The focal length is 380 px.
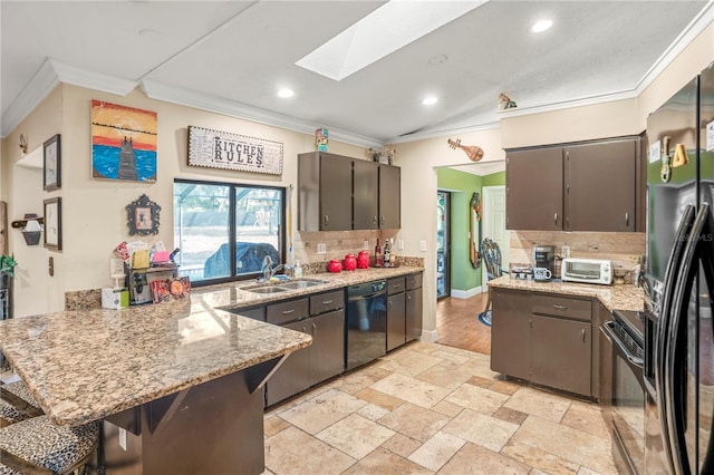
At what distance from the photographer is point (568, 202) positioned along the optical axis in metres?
3.51

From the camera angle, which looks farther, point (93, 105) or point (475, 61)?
point (475, 61)

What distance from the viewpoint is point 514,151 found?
3.82m

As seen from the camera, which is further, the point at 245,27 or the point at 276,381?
the point at 276,381

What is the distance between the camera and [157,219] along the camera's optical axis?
2951 mm

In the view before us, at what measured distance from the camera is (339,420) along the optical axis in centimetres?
290

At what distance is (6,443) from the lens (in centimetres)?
144

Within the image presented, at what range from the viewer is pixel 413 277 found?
181 inches

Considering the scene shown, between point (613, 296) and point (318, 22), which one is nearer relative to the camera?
point (318, 22)

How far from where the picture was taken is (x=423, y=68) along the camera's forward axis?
126 inches

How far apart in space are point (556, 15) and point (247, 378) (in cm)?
293

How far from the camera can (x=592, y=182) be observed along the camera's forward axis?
11.1 ft

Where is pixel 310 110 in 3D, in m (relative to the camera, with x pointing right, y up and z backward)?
(-0.46, 1.27, -3.78)

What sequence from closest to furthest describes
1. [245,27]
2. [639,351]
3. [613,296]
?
1. [639,351]
2. [245,27]
3. [613,296]

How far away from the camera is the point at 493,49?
9.70 ft

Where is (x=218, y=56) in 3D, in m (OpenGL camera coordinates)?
(-0.96, 1.25, -2.61)

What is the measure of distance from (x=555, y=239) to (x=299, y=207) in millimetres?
2681

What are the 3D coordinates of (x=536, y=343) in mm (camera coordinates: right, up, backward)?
(1601, -952, -3381)

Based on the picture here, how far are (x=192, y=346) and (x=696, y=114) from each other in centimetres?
208

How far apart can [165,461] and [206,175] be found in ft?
7.70

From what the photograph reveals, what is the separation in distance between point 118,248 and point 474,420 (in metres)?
2.93

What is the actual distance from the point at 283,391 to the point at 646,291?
2583mm

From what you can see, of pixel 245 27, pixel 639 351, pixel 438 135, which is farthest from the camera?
pixel 438 135
